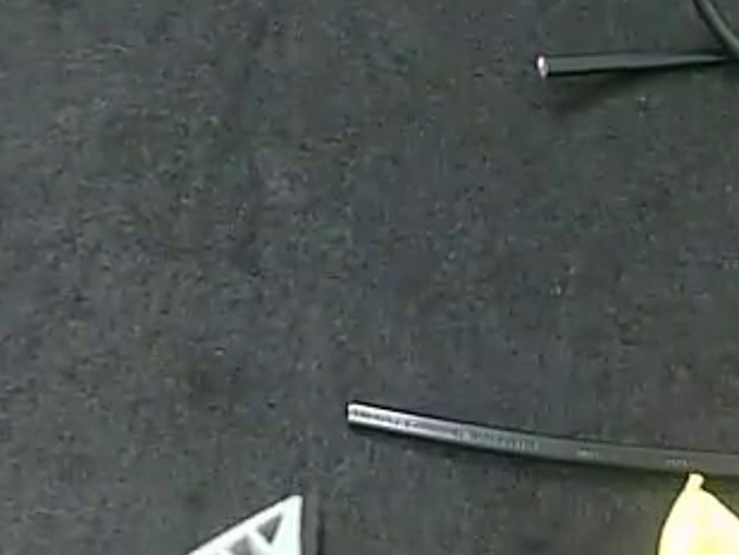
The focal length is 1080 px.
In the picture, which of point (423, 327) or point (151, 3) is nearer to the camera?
point (423, 327)

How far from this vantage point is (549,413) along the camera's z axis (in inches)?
8.59

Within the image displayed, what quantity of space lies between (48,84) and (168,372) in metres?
0.082

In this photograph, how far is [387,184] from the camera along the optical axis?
0.245 meters

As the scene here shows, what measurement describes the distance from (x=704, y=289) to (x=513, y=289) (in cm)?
4.1

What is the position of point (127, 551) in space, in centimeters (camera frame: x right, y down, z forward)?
(-4.6, 5.2, 20.3)

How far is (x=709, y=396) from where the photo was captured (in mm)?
220

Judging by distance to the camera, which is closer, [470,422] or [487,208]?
[470,422]

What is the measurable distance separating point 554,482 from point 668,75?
0.353 feet

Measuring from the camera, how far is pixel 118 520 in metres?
0.206

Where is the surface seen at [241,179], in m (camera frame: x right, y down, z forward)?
(-0.029, -0.022, 0.245)

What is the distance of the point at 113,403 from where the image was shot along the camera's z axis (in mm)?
218

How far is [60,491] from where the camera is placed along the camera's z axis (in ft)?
0.685

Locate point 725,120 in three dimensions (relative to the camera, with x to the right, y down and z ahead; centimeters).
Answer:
(8.3, -3.6, 25.5)

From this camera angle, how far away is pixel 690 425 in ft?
0.713

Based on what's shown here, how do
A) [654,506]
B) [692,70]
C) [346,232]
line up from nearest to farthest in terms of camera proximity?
[654,506] < [346,232] < [692,70]

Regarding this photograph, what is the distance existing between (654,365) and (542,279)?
0.030 meters

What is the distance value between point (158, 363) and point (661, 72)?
0.449 ft

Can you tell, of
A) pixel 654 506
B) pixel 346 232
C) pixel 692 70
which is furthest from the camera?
pixel 692 70

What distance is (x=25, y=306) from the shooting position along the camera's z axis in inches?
9.01

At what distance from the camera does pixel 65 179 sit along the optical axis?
0.803 feet

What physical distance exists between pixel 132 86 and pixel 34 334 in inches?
2.62

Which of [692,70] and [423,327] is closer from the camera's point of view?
[423,327]
